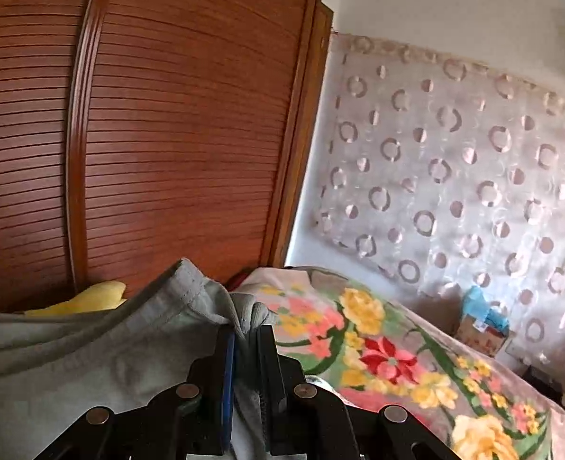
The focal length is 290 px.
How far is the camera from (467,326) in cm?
127.2

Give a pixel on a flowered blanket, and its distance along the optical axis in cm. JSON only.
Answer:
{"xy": [413, 365], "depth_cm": 78.4}

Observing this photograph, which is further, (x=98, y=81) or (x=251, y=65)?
(x=251, y=65)

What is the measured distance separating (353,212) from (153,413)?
6.324ft

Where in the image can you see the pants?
(67, 365)

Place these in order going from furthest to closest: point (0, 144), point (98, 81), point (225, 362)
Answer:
1. point (98, 81)
2. point (0, 144)
3. point (225, 362)

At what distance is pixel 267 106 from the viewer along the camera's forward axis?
3.082 feet

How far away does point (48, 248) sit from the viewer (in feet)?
1.775

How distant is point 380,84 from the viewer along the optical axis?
1639 mm

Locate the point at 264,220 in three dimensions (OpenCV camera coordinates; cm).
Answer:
(-6.6, -3.7, 113.6)

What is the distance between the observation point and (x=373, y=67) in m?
1.639

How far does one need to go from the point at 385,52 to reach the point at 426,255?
125.4 centimetres

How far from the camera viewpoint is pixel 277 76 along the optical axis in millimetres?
920

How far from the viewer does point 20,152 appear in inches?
16.73

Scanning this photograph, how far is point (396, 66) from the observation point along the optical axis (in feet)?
5.105

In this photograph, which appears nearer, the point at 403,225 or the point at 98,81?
the point at 98,81

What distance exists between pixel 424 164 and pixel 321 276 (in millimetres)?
976

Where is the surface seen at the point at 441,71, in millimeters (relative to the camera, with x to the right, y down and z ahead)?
(937, -933, 1396)

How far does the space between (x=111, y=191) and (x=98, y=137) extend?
14.0 cm
